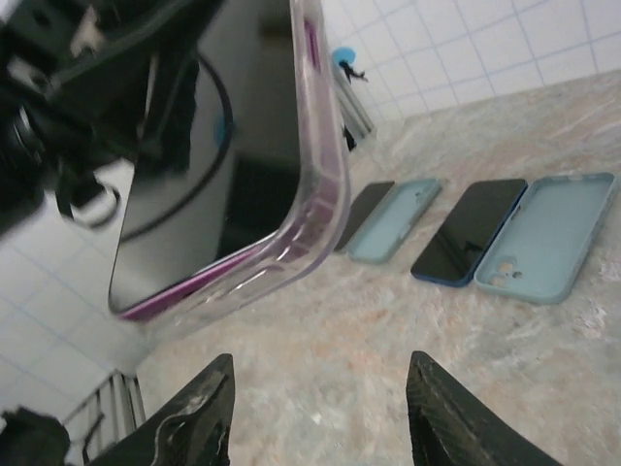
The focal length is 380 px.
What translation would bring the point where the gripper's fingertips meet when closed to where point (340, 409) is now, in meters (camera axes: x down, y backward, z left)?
(0.120, -0.239, -0.021)

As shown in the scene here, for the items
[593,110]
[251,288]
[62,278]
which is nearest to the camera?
[251,288]

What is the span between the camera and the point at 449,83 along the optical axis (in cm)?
67.0

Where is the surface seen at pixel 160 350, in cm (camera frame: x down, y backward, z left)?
(20.4, -65.6, 26.7)

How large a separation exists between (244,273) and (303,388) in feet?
1.130

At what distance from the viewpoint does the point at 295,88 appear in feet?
0.233

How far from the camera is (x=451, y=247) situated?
39.3 centimetres

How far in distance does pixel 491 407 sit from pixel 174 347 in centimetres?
52.5

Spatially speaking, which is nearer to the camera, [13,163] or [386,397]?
[13,163]

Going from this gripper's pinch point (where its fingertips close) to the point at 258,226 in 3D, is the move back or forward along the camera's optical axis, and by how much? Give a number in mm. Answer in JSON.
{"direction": "back", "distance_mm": 30}

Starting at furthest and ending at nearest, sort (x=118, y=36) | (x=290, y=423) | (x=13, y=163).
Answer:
(x=290, y=423) → (x=13, y=163) → (x=118, y=36)

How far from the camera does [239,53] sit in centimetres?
9.8

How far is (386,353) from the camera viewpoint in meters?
0.349

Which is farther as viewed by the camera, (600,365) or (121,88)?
(600,365)

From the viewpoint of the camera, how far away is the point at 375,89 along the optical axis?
0.810m

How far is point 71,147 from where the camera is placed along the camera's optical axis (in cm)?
19.7

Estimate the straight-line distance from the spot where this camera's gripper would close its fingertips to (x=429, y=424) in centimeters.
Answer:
2.9

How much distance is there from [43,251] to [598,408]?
74.3 centimetres

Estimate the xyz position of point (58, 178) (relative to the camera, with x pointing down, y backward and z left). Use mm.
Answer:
(-33, -223, 151)

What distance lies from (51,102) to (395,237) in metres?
0.381

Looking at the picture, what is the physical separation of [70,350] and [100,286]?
12.1 centimetres

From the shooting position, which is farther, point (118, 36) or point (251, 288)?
point (118, 36)

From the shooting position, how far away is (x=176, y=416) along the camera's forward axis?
0.063 metres

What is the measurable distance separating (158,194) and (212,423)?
0.057 meters

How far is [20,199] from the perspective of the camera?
24.1 centimetres

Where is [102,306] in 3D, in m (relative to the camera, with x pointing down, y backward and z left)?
(0.131, -0.679, 0.382)

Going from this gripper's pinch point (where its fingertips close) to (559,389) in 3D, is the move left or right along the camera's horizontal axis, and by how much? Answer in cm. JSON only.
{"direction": "right", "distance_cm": 15.5}
